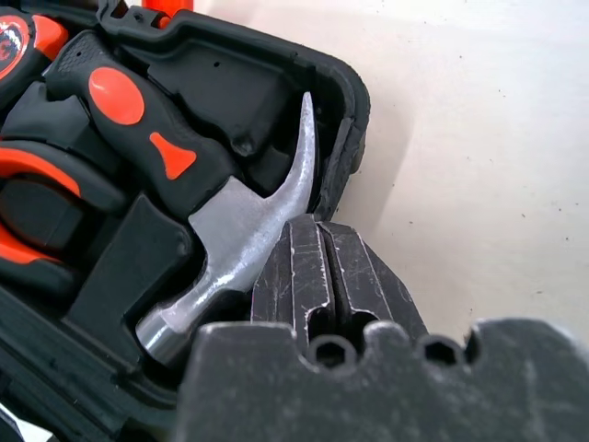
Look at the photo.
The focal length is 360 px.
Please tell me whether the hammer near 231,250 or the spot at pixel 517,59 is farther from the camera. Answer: spot at pixel 517,59
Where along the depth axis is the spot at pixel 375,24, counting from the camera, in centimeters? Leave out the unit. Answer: 17
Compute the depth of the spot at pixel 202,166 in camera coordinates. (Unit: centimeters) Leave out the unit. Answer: 13
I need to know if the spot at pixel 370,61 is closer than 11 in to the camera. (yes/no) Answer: yes
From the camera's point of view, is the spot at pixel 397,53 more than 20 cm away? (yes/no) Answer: no
